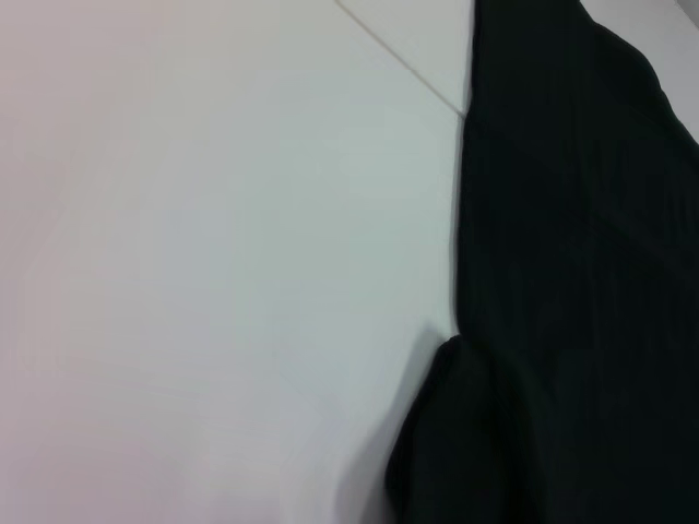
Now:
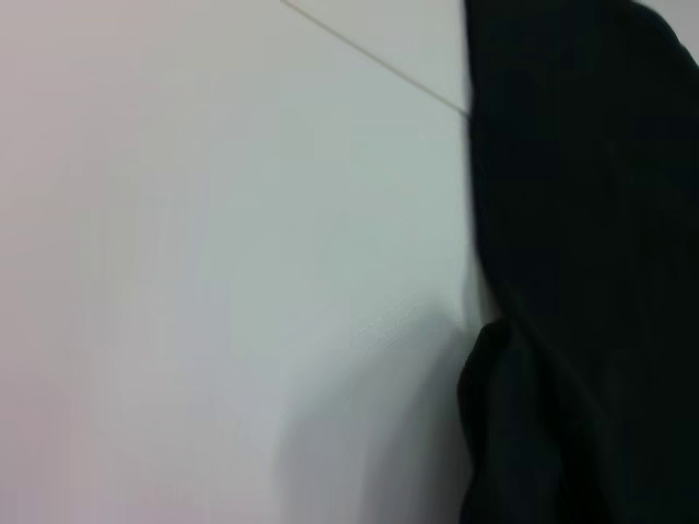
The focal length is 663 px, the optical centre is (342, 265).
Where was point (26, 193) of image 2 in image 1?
[31, 105]
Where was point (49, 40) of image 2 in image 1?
out of view
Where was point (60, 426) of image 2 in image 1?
[42, 337]
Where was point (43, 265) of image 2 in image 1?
[40, 178]
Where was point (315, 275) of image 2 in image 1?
[300, 235]
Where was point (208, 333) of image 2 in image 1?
[193, 272]
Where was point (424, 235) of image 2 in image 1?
[405, 215]
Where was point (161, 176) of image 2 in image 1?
[163, 112]
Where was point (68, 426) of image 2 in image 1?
[50, 338]
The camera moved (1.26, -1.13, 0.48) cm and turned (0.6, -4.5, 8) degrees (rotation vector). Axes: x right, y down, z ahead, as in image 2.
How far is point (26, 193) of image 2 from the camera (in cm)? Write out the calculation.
Match in image 1: (31, 105)
Lens distortion: small
Corrected for the turn = (31, 105) rotated by (-0.6, 4.5, -8) degrees = (75, 157)
Disparity in x = 75 − 26 = 49 px
Pixels from centre = 75 − 342 = -267 px
Depth = (focal length × move right − pixels from centre × move ahead) / disparity = (663 × 1.26 − (-267) × 0.48) / 49 = (835.38 − (-128.16)) / 49 = 963.54 / 49 = 19.7 cm
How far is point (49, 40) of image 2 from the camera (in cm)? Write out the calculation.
Match in image 1: out of view, so can't triangulate
Estimated depth ≈ 22.6 cm
